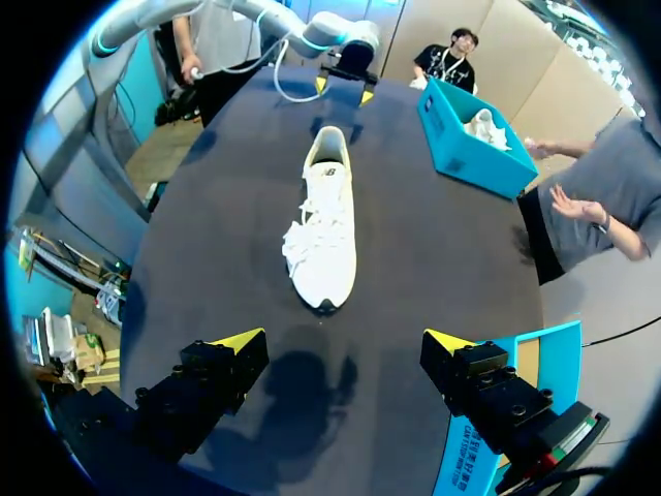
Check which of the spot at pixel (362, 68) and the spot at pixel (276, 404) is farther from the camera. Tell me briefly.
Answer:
I think the spot at pixel (362, 68).
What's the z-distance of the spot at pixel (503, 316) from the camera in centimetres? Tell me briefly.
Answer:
36.9 centimetres from the camera.
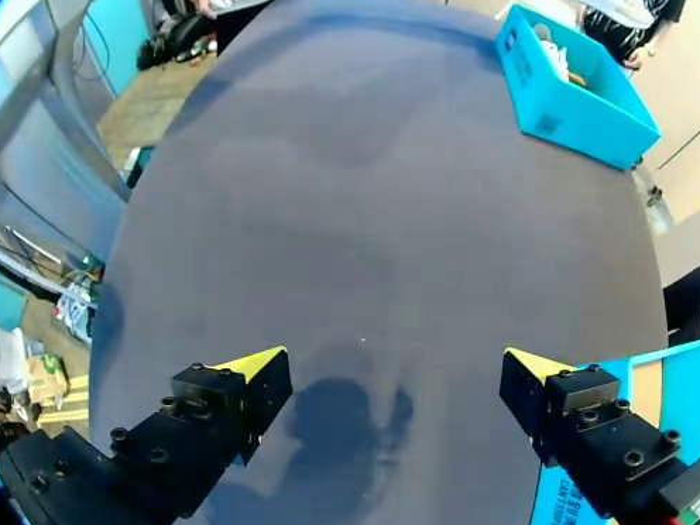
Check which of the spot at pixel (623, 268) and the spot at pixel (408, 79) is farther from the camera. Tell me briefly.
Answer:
I think the spot at pixel (408, 79).
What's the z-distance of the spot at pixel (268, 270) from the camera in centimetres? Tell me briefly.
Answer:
35.0 centimetres from the camera.
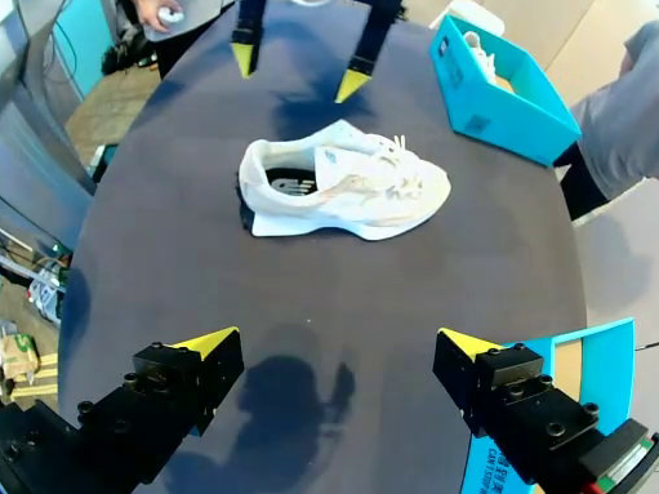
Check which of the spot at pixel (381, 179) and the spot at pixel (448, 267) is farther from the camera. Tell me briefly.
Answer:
I think the spot at pixel (448, 267).
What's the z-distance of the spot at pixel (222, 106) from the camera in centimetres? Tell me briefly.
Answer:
42.4 centimetres from the camera.
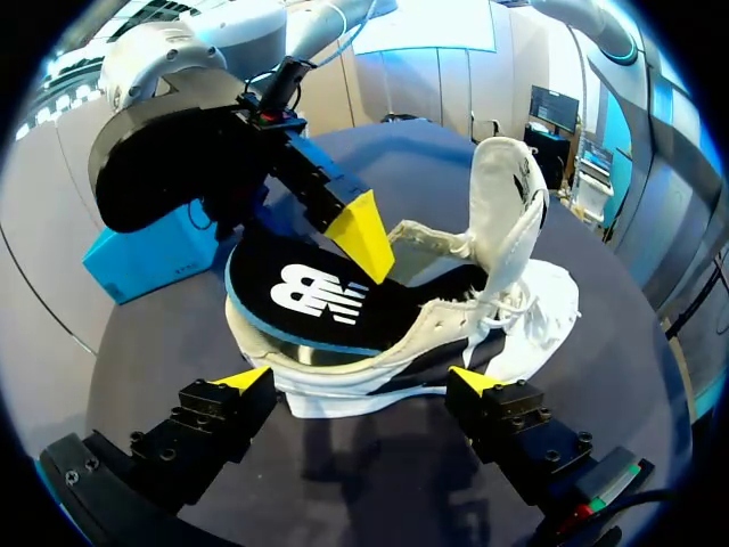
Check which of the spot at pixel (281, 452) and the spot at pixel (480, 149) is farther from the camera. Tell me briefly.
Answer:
I think the spot at pixel (281, 452).
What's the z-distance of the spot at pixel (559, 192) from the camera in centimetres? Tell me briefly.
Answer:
172.1 centimetres from the camera.
